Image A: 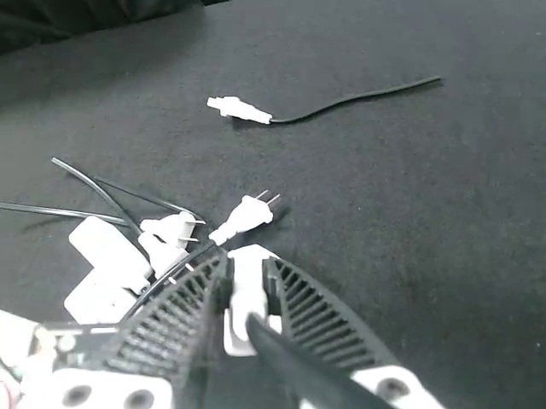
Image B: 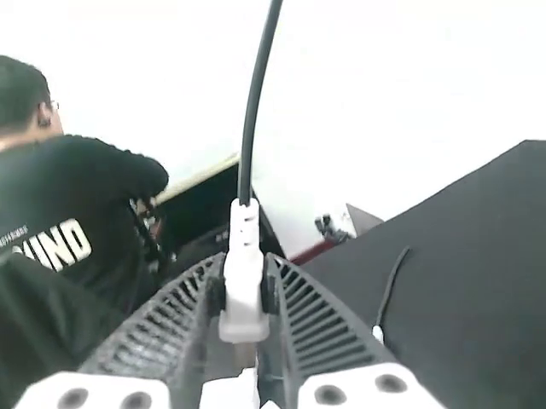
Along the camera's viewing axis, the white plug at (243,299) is 119 mm out.
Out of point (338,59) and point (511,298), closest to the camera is point (511,298).
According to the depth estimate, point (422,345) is 307 mm from the camera.
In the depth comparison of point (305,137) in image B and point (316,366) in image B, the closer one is point (316,366) in image B.
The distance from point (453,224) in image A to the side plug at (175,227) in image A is 162 mm.
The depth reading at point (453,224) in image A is 208 mm.
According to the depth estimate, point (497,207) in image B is 409 mm from the camera.
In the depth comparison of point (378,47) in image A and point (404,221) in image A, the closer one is point (404,221) in image A.
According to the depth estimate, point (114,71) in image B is 1427 mm from the camera.
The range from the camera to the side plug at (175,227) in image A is 245 mm.
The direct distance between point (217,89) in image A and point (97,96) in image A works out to 120 mm.
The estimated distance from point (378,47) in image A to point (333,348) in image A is 255 mm.
